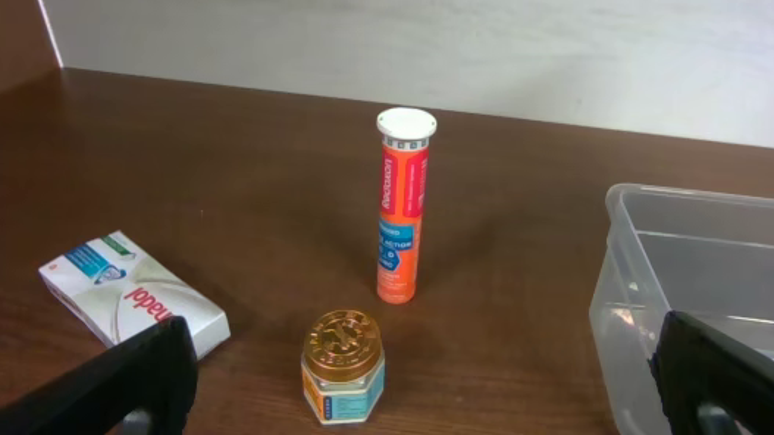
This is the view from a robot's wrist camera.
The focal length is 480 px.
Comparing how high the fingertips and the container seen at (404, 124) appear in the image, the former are lower.
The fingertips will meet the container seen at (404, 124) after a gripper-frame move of 0.015 m to the left, 0.025 m down and 0.190 m forward.
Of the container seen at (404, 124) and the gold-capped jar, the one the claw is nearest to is the gold-capped jar.
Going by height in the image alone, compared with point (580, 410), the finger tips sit higher.
